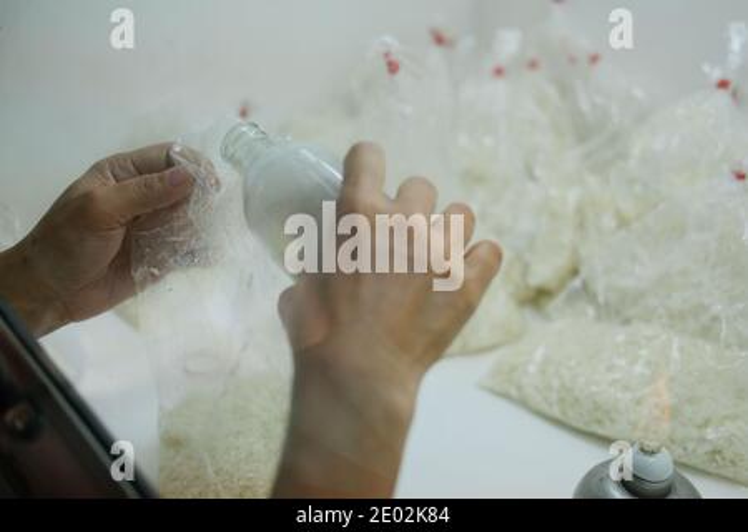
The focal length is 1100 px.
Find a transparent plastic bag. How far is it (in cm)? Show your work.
Location: (213, 336)
Edge pixels: (196, 137), (226, 496)
Size in pixels = √((226 - 196)² + (496 - 137)²) = 360 px
Actual size ≈ 18.0 cm
Distance from the camera = focal length × actual size / size in pixels = 1100 × 18.0 / 360 = 55.0 cm
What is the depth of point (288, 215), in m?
0.478
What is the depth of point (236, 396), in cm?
55.8
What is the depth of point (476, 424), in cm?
65.2
